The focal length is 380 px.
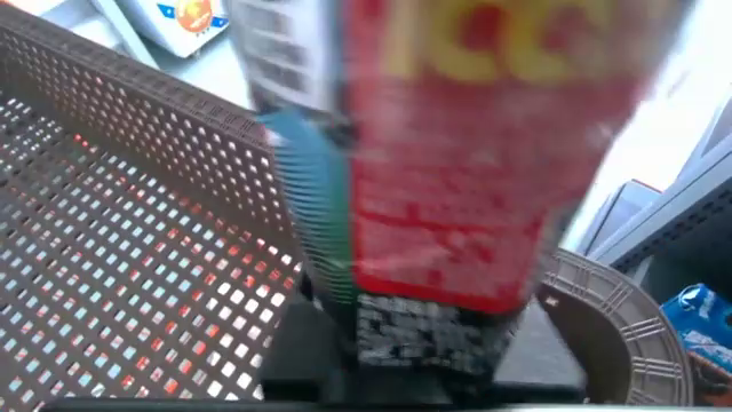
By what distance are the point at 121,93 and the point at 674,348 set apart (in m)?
0.291

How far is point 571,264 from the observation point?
5.80 inches

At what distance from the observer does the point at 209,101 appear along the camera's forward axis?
20.3 cm

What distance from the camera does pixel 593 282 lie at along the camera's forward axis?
0.470 ft

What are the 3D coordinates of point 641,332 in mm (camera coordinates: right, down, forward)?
(96, 42, 131)

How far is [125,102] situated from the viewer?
225 mm

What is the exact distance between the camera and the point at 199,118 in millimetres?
198

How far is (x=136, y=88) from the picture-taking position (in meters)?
0.210

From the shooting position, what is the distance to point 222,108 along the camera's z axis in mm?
200

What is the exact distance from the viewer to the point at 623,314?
0.444ft

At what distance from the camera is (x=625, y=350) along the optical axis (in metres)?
0.131

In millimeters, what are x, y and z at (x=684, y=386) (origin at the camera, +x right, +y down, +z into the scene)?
(103, 57, 121)

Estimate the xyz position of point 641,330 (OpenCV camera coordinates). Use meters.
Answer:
(0.096, 0.042, 0.132)
